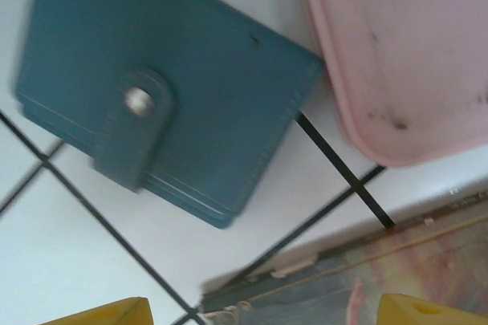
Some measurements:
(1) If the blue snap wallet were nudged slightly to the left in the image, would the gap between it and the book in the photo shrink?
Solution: no
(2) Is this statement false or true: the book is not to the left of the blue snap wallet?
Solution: true
